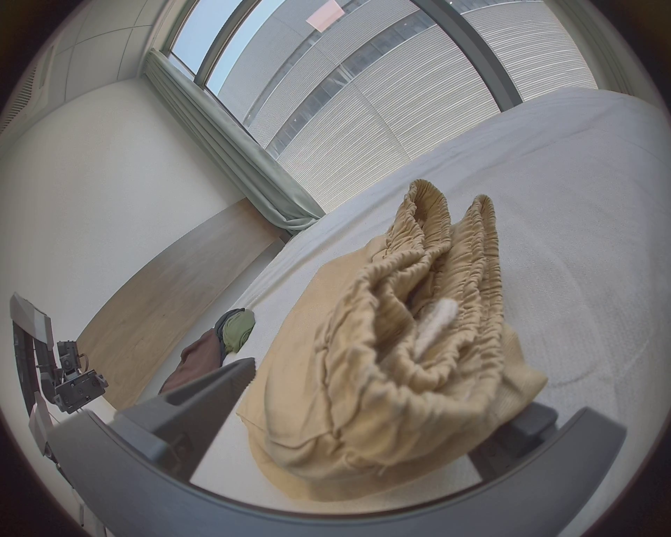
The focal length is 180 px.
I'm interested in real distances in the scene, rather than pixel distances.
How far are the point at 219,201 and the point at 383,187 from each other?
108.9cm

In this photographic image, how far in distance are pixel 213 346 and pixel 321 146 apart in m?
1.16

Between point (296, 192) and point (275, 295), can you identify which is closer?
point (275, 295)

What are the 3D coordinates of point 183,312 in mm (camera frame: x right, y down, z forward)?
(-739, 213, 714)

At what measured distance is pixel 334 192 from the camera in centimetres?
116.8

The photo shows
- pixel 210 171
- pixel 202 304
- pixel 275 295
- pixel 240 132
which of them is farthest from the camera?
pixel 210 171

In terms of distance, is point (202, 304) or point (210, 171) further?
point (210, 171)

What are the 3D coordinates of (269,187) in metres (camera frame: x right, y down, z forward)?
(-0.441, -0.548, 1.121)

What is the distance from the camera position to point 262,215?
4.118 feet

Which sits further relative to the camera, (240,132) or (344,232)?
(240,132)

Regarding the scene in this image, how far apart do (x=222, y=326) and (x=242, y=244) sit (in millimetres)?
761

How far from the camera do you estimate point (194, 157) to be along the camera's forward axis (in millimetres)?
1009

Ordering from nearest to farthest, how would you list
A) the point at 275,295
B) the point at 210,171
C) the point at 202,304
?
the point at 275,295 → the point at 202,304 → the point at 210,171

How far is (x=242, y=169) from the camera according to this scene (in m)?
1.05

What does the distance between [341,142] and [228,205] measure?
864 millimetres

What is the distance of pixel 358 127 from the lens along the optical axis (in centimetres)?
87.2

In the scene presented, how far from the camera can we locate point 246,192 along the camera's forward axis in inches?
44.99

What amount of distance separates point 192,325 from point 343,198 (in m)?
1.16

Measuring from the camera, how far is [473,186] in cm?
21.7

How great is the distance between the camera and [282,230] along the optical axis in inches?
52.40

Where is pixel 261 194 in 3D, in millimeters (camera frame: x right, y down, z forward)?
(-502, -513, 1135)

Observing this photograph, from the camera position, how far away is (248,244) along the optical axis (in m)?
1.11

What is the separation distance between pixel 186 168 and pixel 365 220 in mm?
1370
